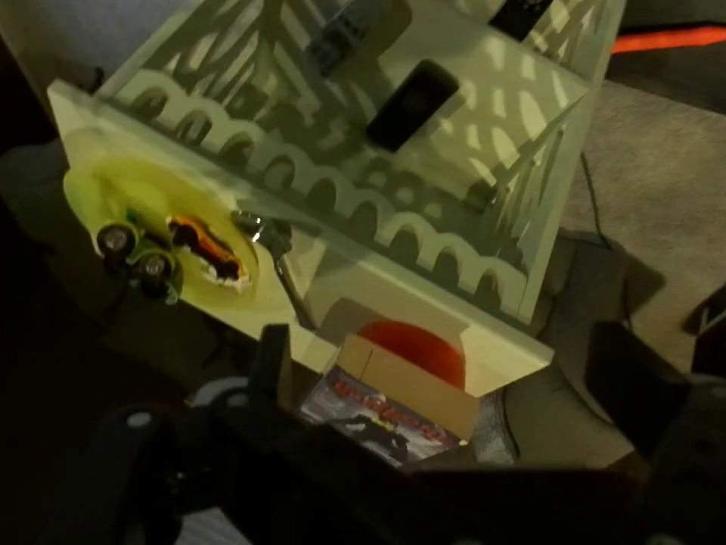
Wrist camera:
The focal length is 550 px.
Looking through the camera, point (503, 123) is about 68.1 cm away.
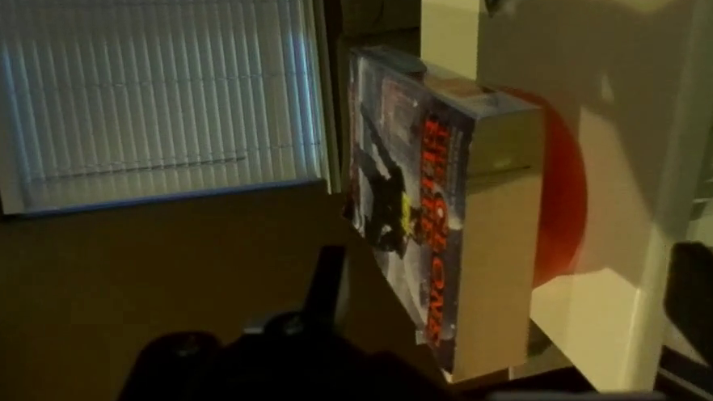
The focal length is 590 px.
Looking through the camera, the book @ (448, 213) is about 21.7 cm away.
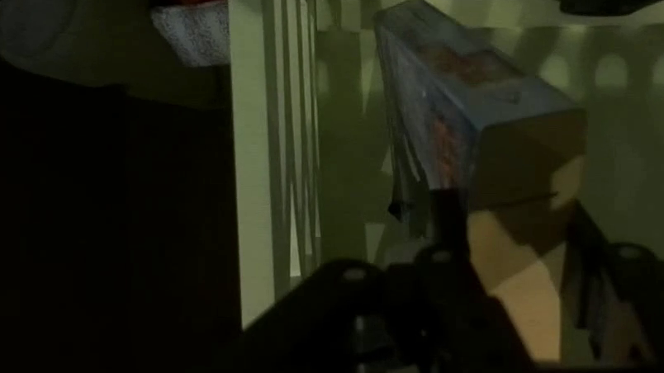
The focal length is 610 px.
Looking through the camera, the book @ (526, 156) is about 13.6 cm away.
